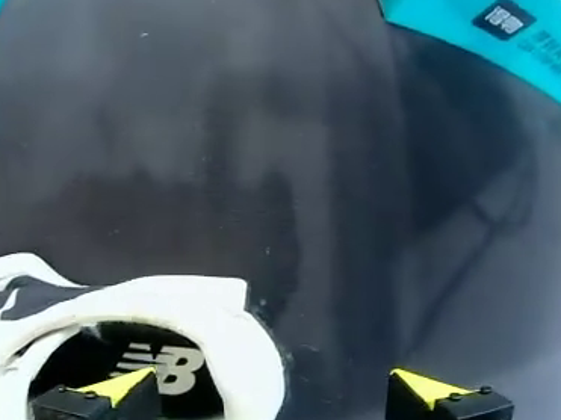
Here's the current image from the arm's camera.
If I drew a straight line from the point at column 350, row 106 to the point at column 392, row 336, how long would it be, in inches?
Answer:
Looks like 7.1 in.
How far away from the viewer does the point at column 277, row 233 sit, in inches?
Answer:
It's 8.4 in away.
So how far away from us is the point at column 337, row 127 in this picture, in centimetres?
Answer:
Close to 23.3 cm.
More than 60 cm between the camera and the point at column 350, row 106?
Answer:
No.
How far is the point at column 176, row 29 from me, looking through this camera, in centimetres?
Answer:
That's 22.1 cm.
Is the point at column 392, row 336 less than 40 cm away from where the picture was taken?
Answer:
Yes.
